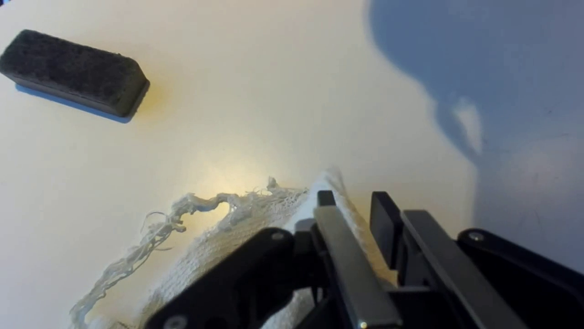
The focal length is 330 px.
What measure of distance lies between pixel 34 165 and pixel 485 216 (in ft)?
1.272

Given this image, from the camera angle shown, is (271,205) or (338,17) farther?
(338,17)

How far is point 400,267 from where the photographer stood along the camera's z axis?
13.5cm

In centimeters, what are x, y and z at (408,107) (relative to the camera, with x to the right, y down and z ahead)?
(10.7, -5.5, 31.4)

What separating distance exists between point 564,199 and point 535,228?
0.127 feet

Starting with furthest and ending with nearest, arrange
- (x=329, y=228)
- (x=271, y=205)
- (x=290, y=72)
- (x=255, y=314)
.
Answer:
(x=290, y=72)
(x=271, y=205)
(x=329, y=228)
(x=255, y=314)

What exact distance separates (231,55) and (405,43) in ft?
0.571

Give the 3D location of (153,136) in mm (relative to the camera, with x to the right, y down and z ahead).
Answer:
(-127, -26, 302)

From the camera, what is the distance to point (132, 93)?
1.012 feet

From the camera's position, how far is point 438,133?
0.305 meters

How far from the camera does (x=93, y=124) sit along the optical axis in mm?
306

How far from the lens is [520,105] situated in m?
0.314

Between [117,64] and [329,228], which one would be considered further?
[117,64]

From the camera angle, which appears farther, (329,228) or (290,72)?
(290,72)

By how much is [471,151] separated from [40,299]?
0.372 metres

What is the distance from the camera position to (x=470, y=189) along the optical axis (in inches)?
11.29

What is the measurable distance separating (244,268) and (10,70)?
0.336 metres

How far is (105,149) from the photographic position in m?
0.297

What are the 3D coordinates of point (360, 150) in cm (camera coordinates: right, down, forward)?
(6.0, -1.4, 29.9)

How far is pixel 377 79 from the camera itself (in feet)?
1.060

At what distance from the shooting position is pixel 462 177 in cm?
29.0

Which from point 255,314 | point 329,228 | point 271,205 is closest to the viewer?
point 255,314

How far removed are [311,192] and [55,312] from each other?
8.45 inches
